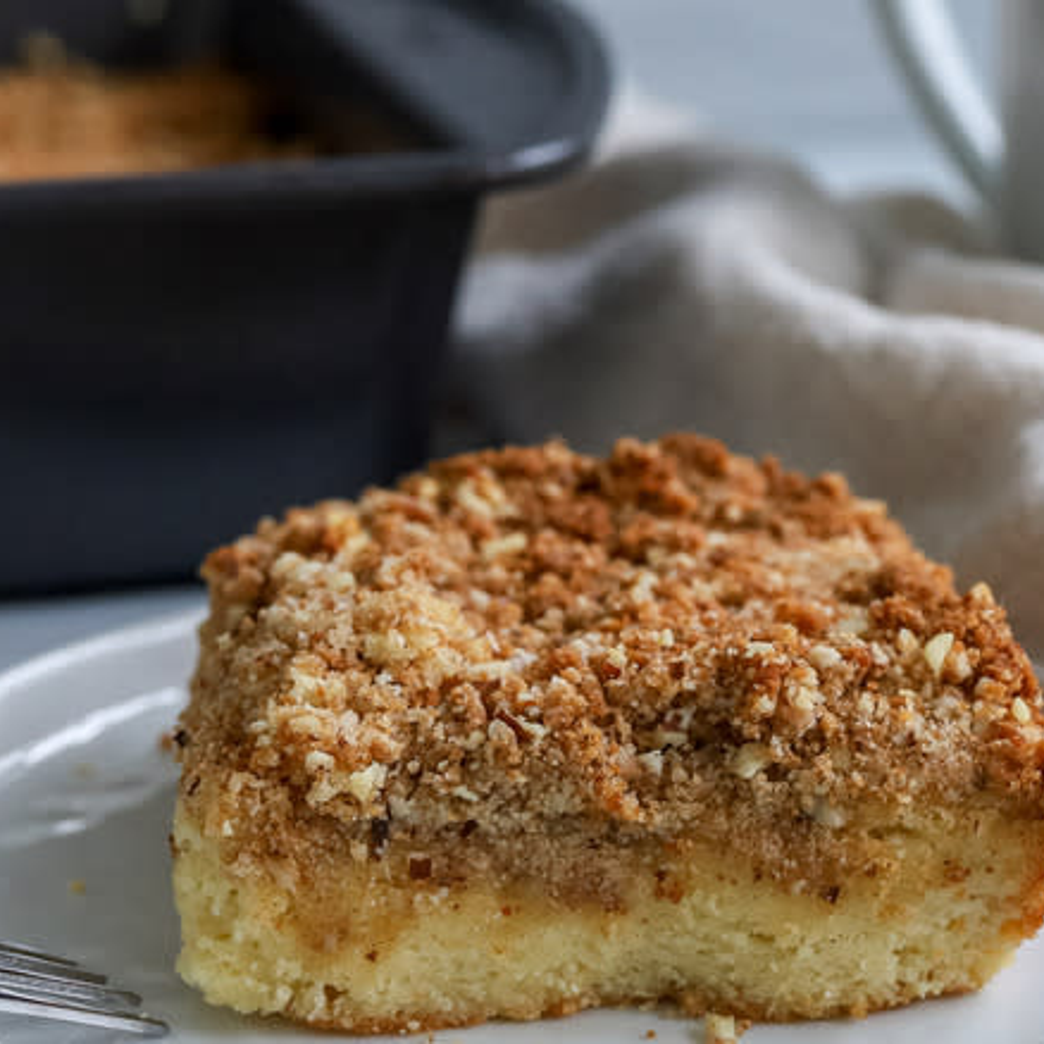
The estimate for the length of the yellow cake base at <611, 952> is 3.3 inches.
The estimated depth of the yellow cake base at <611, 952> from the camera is 11.7 inches.
